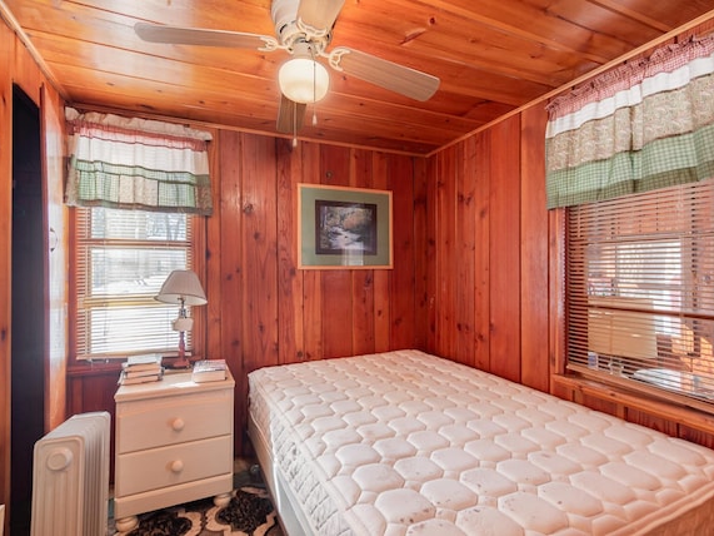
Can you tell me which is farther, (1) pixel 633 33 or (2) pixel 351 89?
(2) pixel 351 89

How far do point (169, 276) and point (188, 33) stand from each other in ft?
4.52

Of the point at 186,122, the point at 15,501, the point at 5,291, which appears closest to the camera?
the point at 5,291

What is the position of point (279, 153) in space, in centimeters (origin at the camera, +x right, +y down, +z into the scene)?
(-58, -84, 267)

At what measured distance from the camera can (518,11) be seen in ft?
4.74

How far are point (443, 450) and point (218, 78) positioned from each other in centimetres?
202

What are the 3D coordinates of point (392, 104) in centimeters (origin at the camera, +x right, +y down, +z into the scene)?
(21, -99, 223)

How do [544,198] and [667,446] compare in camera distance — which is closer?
[667,446]

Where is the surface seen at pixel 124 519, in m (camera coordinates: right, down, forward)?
(-1.14, 1.22, 1.74)

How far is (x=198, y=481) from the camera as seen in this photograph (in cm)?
190

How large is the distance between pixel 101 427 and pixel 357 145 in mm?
2443

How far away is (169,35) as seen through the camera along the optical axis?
44.1 inches

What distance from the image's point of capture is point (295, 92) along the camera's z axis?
4.22 ft

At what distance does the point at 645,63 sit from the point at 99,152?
2.82m

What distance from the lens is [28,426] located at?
5.80 feet

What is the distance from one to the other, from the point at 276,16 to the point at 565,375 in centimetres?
218

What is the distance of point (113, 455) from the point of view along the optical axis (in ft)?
7.26

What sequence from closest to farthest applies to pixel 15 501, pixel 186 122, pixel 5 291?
pixel 5 291 < pixel 15 501 < pixel 186 122

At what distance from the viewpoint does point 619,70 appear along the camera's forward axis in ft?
5.64

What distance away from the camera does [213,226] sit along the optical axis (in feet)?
8.03

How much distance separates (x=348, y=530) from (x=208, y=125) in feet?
8.00

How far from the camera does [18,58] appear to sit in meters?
1.48
